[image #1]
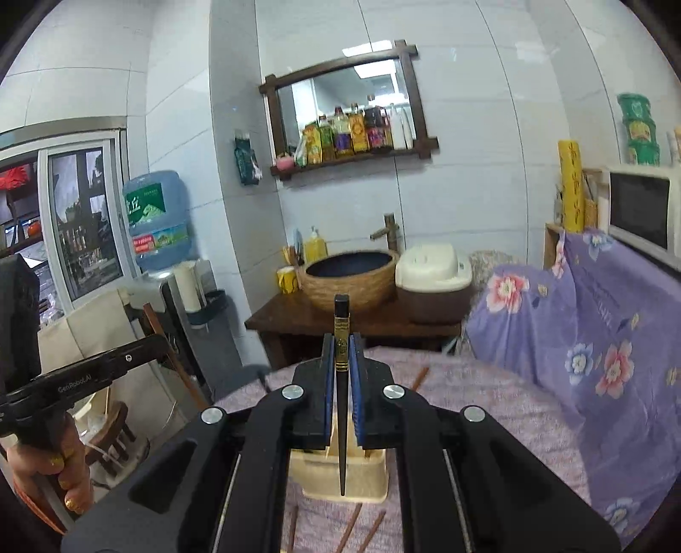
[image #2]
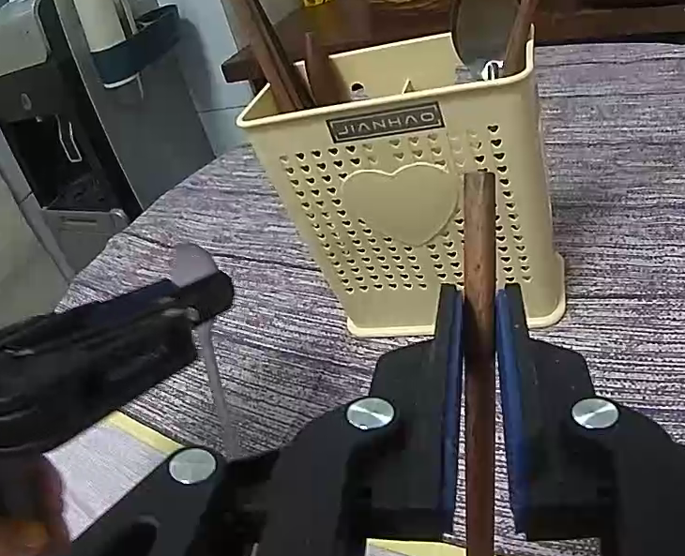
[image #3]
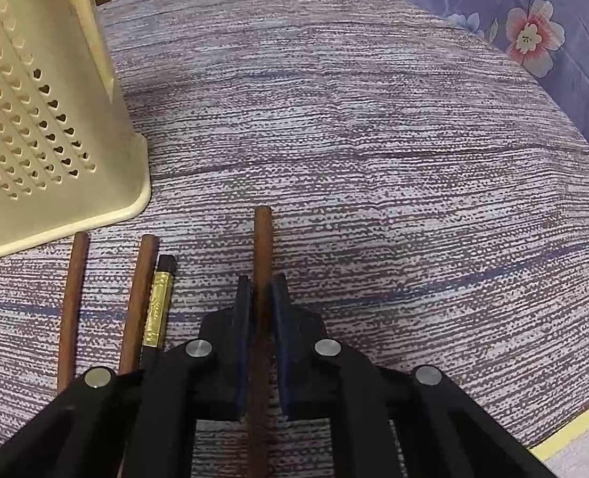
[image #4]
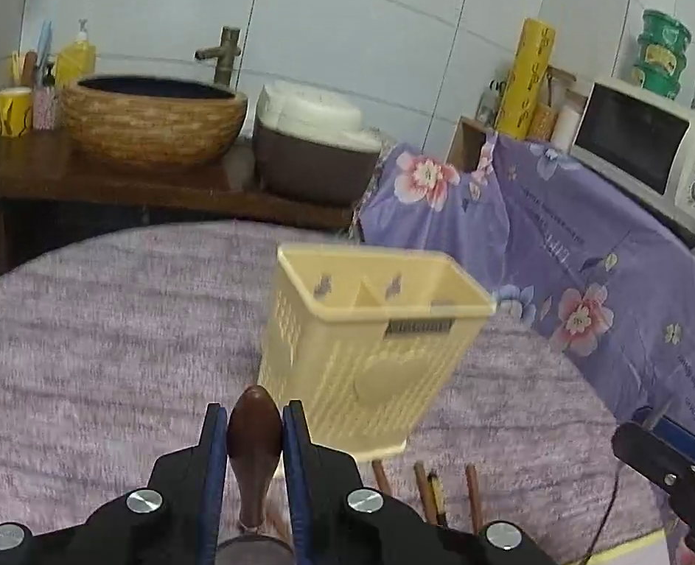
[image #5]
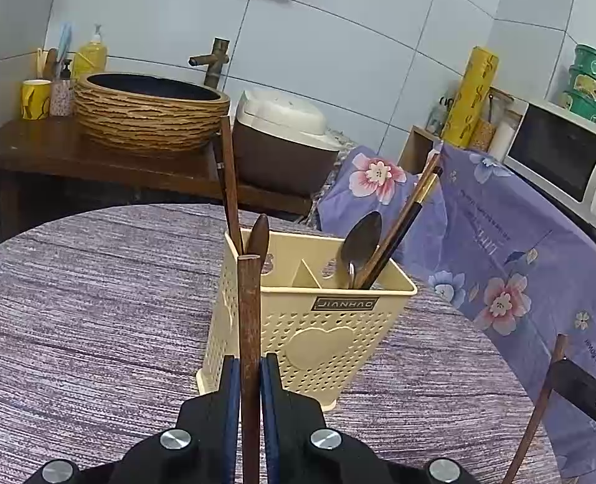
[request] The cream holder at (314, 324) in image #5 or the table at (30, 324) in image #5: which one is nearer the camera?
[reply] cream holder
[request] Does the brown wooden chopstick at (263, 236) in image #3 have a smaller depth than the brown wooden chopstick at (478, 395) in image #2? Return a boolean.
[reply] false
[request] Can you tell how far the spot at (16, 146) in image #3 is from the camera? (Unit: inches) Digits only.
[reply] 3.5
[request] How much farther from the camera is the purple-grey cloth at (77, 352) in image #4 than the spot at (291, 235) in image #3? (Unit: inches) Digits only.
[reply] 7.7
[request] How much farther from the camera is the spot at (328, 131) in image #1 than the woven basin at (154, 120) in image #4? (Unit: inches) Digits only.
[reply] 13.3
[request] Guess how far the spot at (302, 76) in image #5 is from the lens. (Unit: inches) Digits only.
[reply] 46.2
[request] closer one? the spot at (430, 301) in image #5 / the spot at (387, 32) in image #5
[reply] spot at (430, 301) in image #5
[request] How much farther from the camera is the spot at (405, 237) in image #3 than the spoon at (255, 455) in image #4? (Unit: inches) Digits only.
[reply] 1.2
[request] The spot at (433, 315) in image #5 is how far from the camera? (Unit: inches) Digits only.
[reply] 22.6
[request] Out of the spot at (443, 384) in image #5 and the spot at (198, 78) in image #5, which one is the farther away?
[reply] spot at (198, 78) in image #5
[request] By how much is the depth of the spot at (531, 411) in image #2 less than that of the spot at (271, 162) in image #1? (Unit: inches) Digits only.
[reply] 44.4
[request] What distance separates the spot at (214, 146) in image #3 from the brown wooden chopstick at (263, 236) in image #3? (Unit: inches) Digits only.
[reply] 2.6
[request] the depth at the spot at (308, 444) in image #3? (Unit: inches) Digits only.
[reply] 4.1
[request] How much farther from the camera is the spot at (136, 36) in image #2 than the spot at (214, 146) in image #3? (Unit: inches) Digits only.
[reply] 27.8
